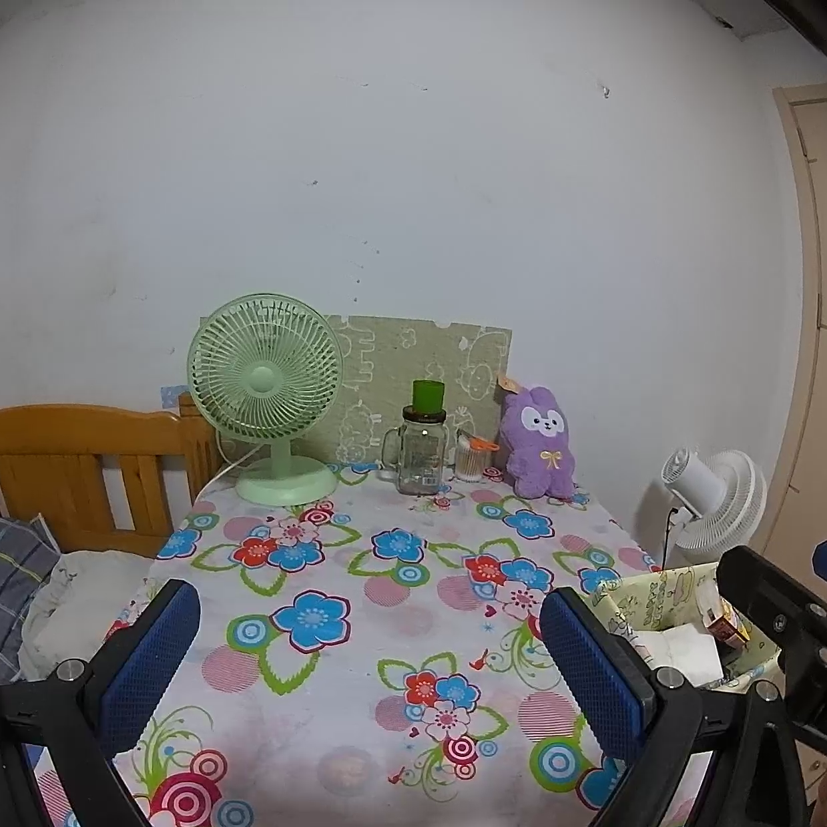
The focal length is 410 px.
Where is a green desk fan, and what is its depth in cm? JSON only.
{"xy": [264, 356], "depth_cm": 50.5}
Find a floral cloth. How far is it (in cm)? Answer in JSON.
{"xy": [368, 700], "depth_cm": 31.3}
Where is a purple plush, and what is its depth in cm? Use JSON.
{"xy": [531, 426], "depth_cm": 69.5}
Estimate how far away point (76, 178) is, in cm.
53.7
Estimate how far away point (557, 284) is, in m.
0.69
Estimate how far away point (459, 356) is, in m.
0.74
